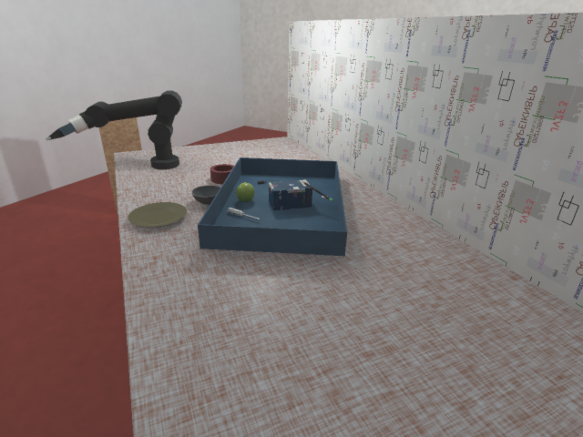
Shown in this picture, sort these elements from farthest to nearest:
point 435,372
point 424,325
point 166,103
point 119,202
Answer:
1. point 166,103
2. point 119,202
3. point 424,325
4. point 435,372

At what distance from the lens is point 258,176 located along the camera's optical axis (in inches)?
60.75

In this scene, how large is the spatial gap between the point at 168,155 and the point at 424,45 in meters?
1.08

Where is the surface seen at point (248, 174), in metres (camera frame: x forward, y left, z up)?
(1.557, 0.181, 0.185)

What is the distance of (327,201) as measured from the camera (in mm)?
1325

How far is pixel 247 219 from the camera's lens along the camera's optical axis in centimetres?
118.5

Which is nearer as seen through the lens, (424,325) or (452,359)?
(452,359)

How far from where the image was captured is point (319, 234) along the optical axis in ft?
3.23

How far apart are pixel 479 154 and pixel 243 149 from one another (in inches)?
46.45

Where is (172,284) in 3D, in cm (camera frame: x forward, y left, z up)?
(88.3, 28.3, -15.7)

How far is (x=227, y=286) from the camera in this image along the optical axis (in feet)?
2.89

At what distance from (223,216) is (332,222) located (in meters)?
0.35

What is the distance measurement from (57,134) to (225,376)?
1.33 meters

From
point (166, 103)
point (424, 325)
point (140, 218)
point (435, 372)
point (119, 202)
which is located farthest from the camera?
point (166, 103)

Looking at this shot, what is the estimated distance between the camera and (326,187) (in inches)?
57.05

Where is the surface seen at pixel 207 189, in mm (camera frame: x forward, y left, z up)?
(1341, 304, 104)

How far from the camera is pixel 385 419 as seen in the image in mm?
586

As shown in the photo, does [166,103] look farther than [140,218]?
Yes

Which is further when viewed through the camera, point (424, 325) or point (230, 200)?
point (230, 200)

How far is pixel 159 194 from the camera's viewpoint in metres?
1.36

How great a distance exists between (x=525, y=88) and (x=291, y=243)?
66.6cm

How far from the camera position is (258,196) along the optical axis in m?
1.36

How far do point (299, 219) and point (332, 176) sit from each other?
41.5 cm
